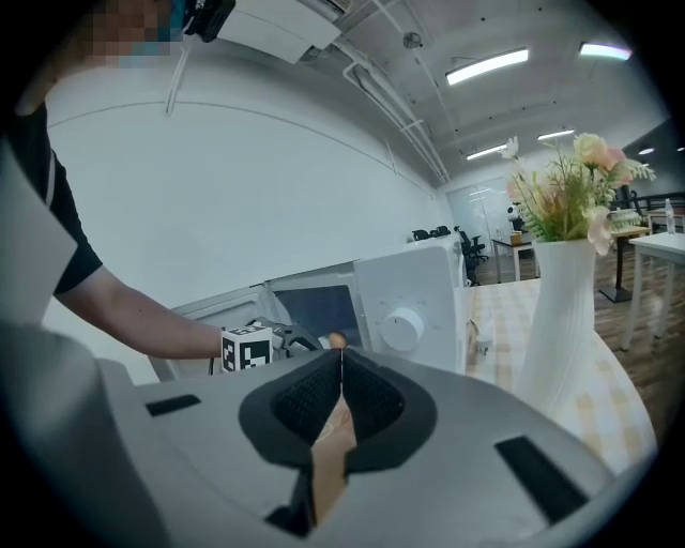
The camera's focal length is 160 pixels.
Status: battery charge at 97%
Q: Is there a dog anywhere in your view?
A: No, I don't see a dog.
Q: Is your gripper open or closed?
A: Mostly closed, tips together.
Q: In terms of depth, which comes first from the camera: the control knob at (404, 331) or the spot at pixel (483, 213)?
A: control knob at (404, 331)
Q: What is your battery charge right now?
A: My battery charge is at 97%.
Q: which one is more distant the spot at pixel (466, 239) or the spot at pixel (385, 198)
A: spot at pixel (466, 239)
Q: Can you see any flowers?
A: Yes, there are flowers in view.
